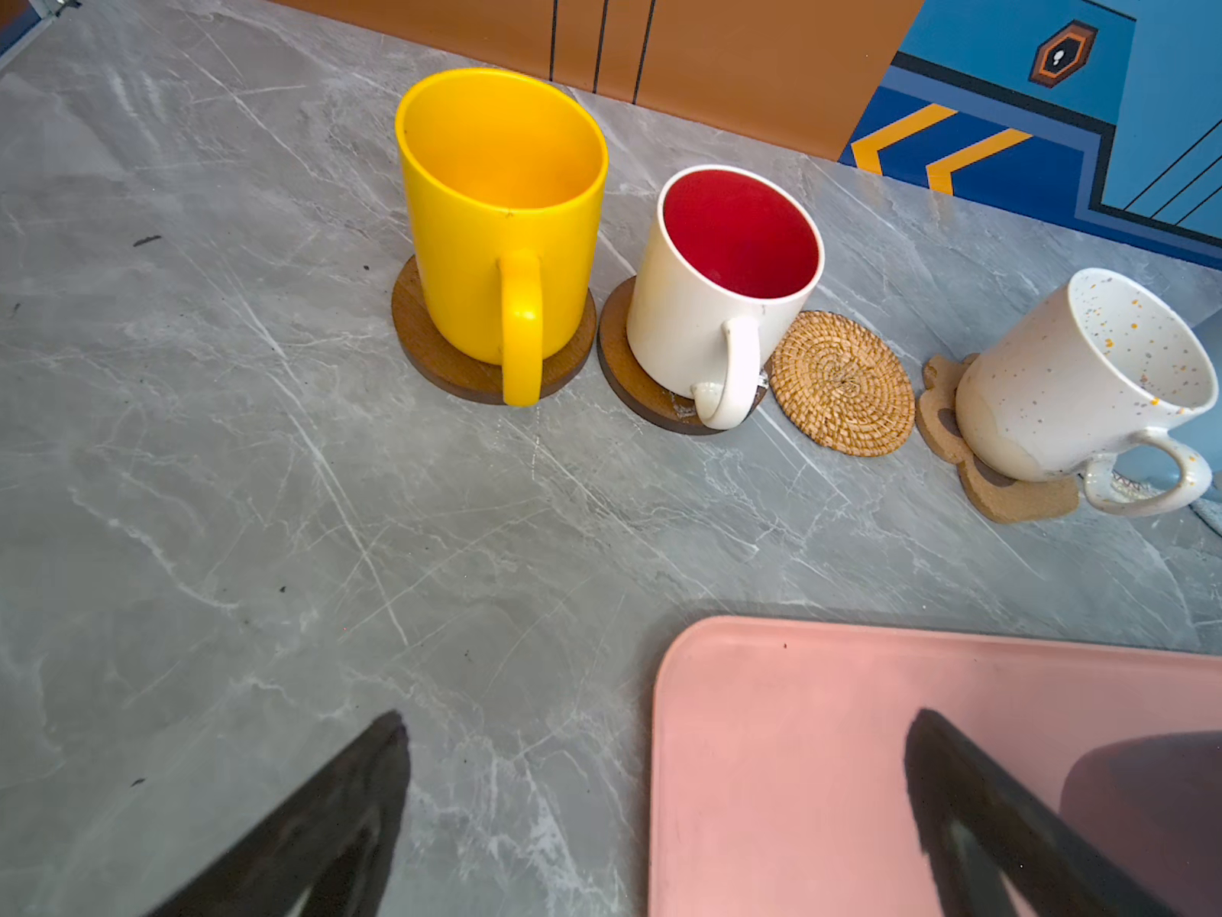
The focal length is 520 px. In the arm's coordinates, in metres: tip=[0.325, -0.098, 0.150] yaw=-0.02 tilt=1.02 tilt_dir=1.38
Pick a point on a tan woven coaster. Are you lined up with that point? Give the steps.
Tan woven coaster: at (838, 380)
Going straight down, the gripper lands at: (564, 765)
Error right in the image: about 0.161 m
Error up in the image: about 0.204 m
Image right, in the arm's axes = (cos(yaw), sin(yaw)) = (cos(-0.02), sin(-0.02)) = (1.000, -0.020)
Image up, in the arm's axes = (-sin(yaw), cos(yaw)) = (0.020, 1.000)
Move = error right * image right + error up * image up = 0.161 * (1.000, -0.020) + 0.204 * (0.020, 1.000) = (0.165, 0.201) m
Goal = tip + move = (0.325, -0.098) + (0.165, 0.201) = (0.490, 0.103) m
Length of the move = sqrt(0.165^2 + 0.201^2) = 0.260 m
Lined up (within 0.02 m)? 0.260 >= 0.02, so no
